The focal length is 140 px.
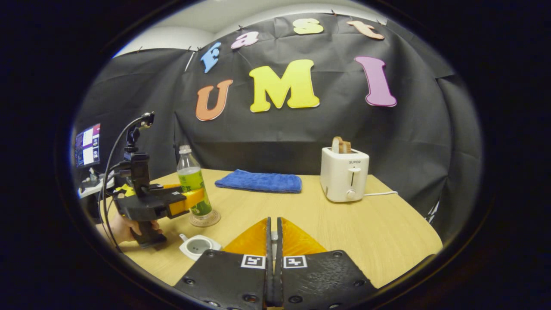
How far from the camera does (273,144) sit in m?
0.657

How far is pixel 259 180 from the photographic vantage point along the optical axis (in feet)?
1.874

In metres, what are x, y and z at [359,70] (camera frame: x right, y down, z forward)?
(0.371, -0.451, 0.411)

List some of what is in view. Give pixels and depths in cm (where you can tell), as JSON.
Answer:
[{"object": "cloth", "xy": [259, 181], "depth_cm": 54.9}, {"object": "bottle", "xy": [193, 186], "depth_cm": 25.2}, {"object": "teapot", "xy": [198, 246]}, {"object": "coaster", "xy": [205, 219], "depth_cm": 29.9}]

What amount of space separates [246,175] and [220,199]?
215mm

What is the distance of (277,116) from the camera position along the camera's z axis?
633 millimetres

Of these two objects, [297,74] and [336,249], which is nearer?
[336,249]

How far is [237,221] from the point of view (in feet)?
1.030

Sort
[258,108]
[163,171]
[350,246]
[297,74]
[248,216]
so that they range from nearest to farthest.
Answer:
[350,246], [248,216], [297,74], [258,108], [163,171]

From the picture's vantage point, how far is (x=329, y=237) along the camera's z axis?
0.783 feet

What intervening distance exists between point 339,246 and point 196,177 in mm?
342

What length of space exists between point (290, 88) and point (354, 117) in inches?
12.93

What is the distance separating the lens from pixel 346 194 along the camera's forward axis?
369 millimetres

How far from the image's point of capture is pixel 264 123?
0.660 m

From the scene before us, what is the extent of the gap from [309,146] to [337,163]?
0.252 meters

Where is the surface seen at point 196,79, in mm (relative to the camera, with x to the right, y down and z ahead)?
(-657, -734, 795)

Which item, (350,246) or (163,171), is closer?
(350,246)

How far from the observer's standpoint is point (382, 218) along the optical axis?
25.8cm
